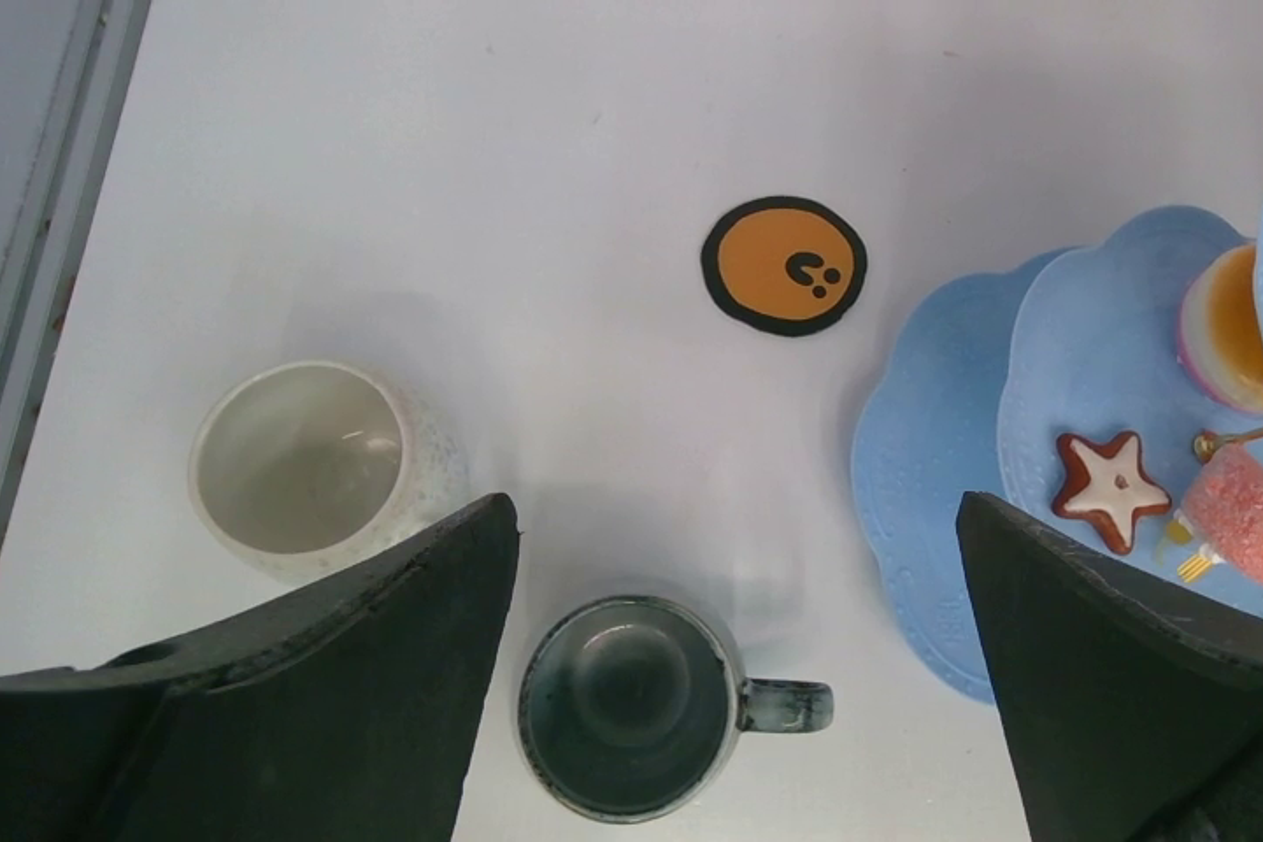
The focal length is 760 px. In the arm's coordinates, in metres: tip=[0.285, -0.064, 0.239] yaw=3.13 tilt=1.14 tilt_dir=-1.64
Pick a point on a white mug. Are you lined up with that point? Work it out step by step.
White mug: pixel (325, 460)
Going straight down, the gripper lands at: (677, 577)
Error right in the image ≈ -0.164 m
Error up in the image ≈ 0.050 m
Image right, in the arm's axes = (cos(yaw), sin(yaw)) = (cos(3.13), sin(3.13)) = (-1.000, 0.012)
Image up, in the arm's axes = (-sin(yaw), cos(yaw)) = (-0.012, -1.000)
Move = error right × image right + error up × image up = -0.164 × (-1.000, 0.012) + 0.050 × (-0.012, -1.000) = (0.163, -0.052) m
Target = tip + move = (0.285, -0.064) + (0.163, -0.052) = (0.448, -0.116) m
Length of the move = √(0.163² + (-0.052)²) = 0.171 m
Lined up (within 0.02 m)? 0.171 ≥ 0.02, so no
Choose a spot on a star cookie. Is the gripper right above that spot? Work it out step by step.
Star cookie: pixel (1111, 492)
Going straight down, the gripper lands at: (677, 577)
Error right in the image ≈ 0.159 m
Error up in the image ≈ 0.026 m
Image right, in the arm's axes = (cos(yaw), sin(yaw)) = (cos(3.13), sin(3.13)) = (-1.000, 0.012)
Image up, in the arm's axes = (-sin(yaw), cos(yaw)) = (-0.012, -1.000)
Move = error right × image right + error up × image up = 0.159 × (-1.000, 0.012) + 0.026 × (-0.012, -1.000) = (-0.159, -0.024) m
Target = tip + move = (0.285, -0.064) + (-0.159, -0.024) = (0.126, -0.088) m
Length of the move = √((-0.159)² + (-0.024)²) = 0.161 m
Lined up (within 0.02 m)? 0.161 ≥ 0.02, so no
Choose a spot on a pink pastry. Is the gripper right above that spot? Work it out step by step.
Pink pastry: pixel (1260, 530)
Going straight down, the gripper lands at: (677, 577)
Error right in the image ≈ 0.192 m
Error up in the image ≈ 0.008 m
Image right, in the arm's axes = (cos(yaw), sin(yaw)) = (cos(3.13), sin(3.13)) = (-1.000, 0.012)
Image up, in the arm's axes = (-sin(yaw), cos(yaw)) = (-0.012, -1.000)
Move = error right × image right + error up × image up = 0.192 × (-1.000, 0.012) + 0.008 × (-0.012, -1.000) = (-0.192, -0.006) m
Target = tip + move = (0.285, -0.064) + (-0.192, -0.006) = (0.093, -0.070) m
Length of the move = √((-0.192)² + (-0.006)²) = 0.192 m
Lined up (within 0.02 m)? 0.192 ≥ 0.02, so no
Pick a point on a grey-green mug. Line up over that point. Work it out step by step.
Grey-green mug: pixel (641, 702)
Going straight down, the gripper lands at: (677, 577)
Error right in the image ≈ -0.015 m
Error up in the image ≈ -0.057 m
Image right, in the arm's axes = (cos(yaw), sin(yaw)) = (cos(3.13), sin(3.13)) = (-1.000, 0.012)
Image up, in the arm's axes = (-sin(yaw), cos(yaw)) = (-0.012, -1.000)
Move = error right × image right + error up × image up = -0.015 × (-1.000, 0.012) + (-0.057) × (-0.012, -1.000) = (0.016, 0.057) m
Target = tip + move = (0.285, -0.064) + (0.016, 0.057) = (0.301, -0.007) m
Length of the move = √(0.016² + 0.057²) = 0.059 m
Lined up before moving (within 0.02 m)? 0.059 ≥ 0.02, so no
